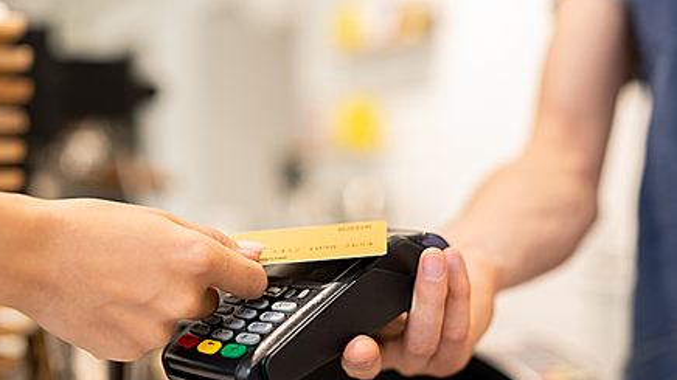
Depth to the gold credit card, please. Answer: 48.6 cm
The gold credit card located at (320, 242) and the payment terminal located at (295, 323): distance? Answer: 4.6 cm
